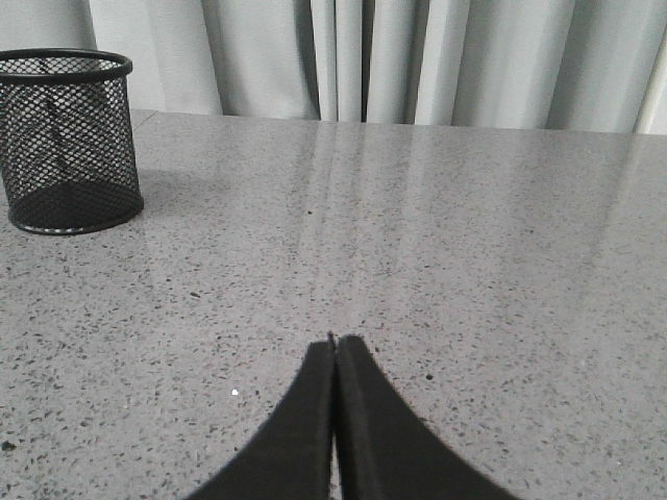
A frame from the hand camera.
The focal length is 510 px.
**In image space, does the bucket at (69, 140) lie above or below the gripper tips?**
above

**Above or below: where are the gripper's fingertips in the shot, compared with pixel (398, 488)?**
above

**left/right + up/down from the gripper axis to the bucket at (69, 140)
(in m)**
0.151 m left and 0.021 m up

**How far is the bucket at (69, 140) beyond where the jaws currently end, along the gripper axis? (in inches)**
7.8 in

